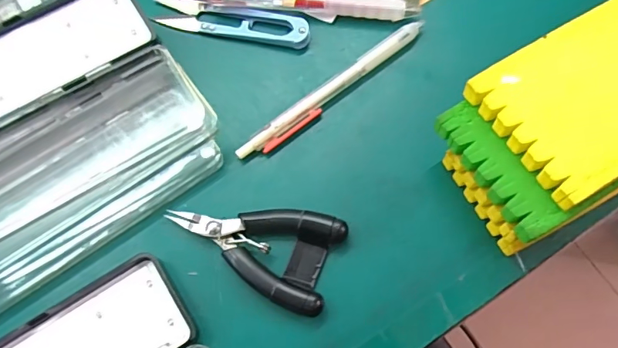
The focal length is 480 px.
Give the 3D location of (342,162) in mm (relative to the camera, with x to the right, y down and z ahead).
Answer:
(20, -7, 279)

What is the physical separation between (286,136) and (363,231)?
2.87 inches

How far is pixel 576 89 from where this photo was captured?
0.768 ft

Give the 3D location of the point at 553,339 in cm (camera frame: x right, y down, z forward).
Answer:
(50.1, 34.0, 94.3)

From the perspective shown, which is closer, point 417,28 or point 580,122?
point 580,122

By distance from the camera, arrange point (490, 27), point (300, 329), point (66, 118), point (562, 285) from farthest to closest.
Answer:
point (562, 285), point (490, 27), point (66, 118), point (300, 329)

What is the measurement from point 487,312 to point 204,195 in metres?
0.85

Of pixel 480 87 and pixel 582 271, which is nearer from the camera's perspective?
pixel 480 87

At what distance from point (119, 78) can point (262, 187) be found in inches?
4.02

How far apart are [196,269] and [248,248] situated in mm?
31

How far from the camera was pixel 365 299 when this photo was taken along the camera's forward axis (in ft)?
0.83

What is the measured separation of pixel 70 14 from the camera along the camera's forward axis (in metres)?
0.29

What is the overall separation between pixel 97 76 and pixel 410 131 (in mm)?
179

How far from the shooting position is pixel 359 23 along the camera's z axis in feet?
1.03

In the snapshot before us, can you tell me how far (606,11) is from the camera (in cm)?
25.2

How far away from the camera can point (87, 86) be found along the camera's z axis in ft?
0.90

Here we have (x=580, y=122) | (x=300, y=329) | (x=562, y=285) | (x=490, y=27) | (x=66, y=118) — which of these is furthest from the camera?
(x=562, y=285)

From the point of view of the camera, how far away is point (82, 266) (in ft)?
0.88

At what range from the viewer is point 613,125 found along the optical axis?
22.5 centimetres

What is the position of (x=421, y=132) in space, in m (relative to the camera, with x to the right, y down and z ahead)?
(0.067, -0.025, 0.282)

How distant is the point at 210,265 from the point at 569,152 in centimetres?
19.1

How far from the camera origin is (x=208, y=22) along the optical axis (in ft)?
1.03

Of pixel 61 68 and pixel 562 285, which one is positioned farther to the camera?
pixel 562 285
